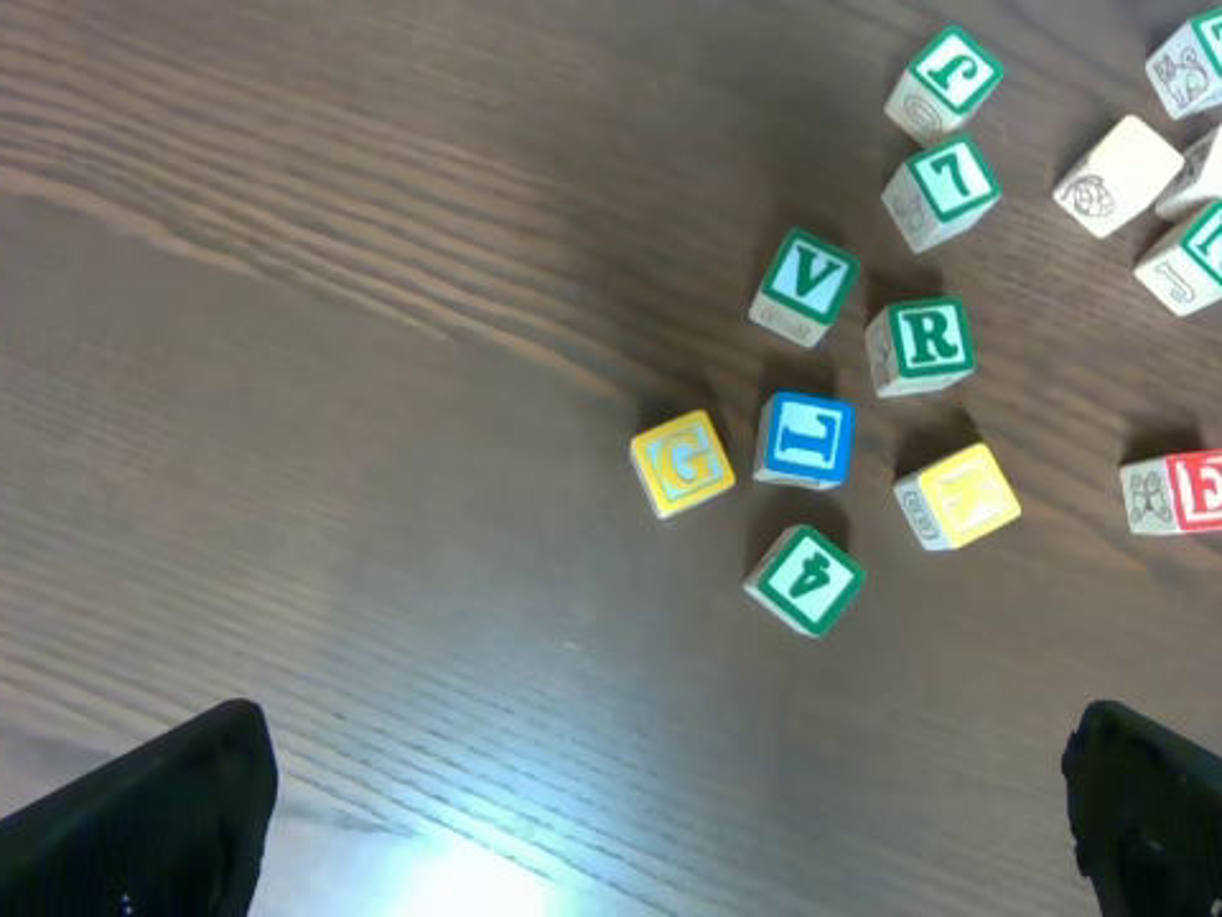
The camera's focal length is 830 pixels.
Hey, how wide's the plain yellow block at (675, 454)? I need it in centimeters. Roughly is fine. I'd say 3 cm.
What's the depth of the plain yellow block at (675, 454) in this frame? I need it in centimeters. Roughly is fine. It's 30 cm away.
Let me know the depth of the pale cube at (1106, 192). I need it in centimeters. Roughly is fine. That's 33 cm.
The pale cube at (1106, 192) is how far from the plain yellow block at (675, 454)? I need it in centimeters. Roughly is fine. 21 cm
